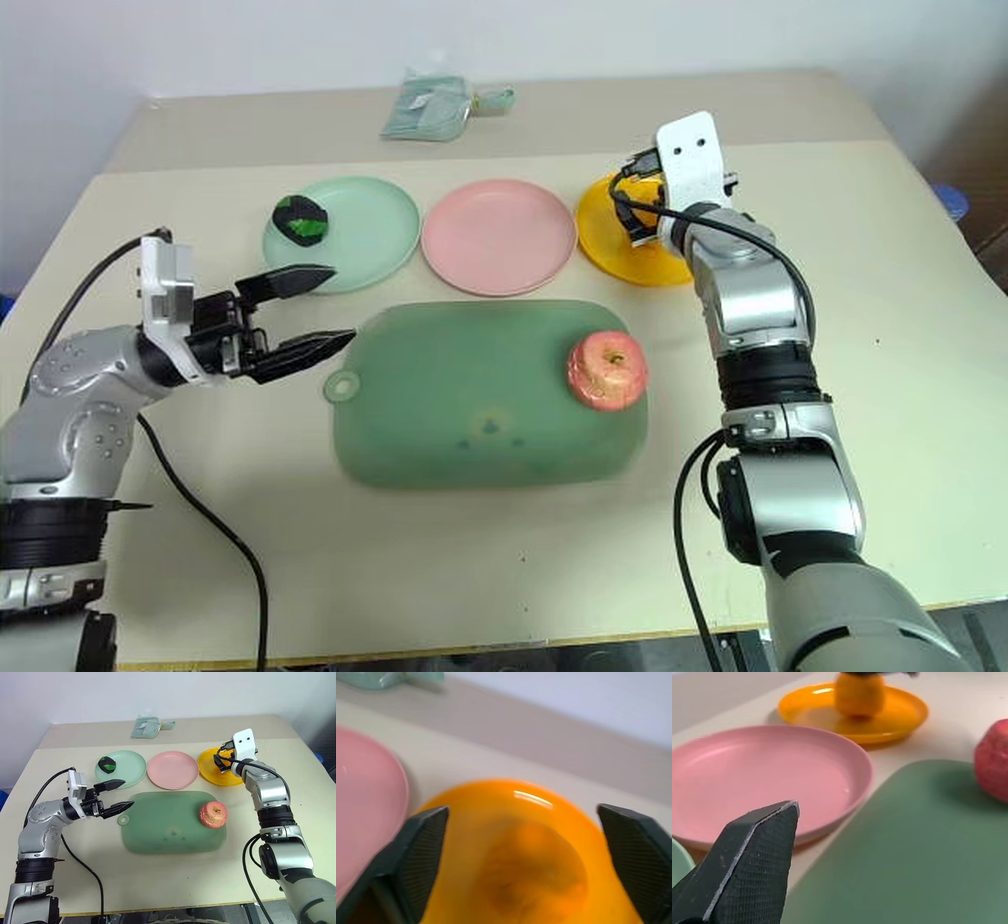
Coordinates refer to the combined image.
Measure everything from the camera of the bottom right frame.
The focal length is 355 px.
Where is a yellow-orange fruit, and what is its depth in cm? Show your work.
Pixel: (858, 694)
Edges: (835, 694), (884, 694)
Span in pixels = 884 - 835 = 49 px
True span ≈ 6.1 cm
Distance = focal length * true span / span in pixels = 355 * 6.1 / 49 = 44.2 cm
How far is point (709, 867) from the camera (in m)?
0.064
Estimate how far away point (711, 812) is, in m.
0.282
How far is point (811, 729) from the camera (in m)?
0.378
